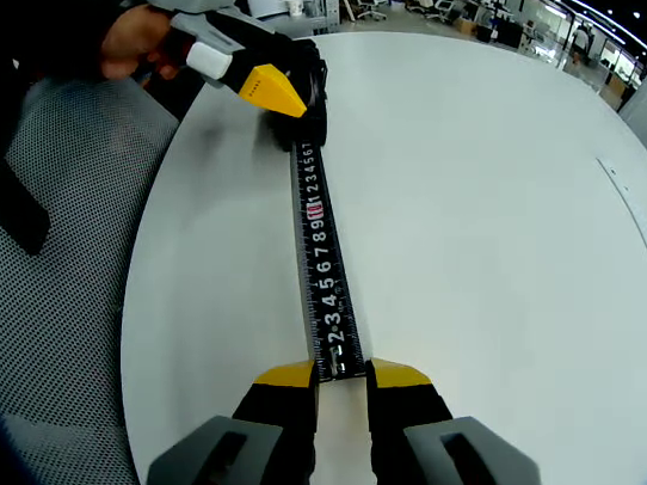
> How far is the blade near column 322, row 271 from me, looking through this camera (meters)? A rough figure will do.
The camera is 0.14 m from the blade near column 322, row 271.
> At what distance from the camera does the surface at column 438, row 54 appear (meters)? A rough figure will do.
It's 0.33 m away.
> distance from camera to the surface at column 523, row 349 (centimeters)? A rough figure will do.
11 cm.
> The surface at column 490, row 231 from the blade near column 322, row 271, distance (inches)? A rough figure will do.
Around 5 in, point to point.
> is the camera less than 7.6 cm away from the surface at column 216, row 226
No.
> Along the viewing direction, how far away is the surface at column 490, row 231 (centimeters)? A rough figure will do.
15 cm from the camera.
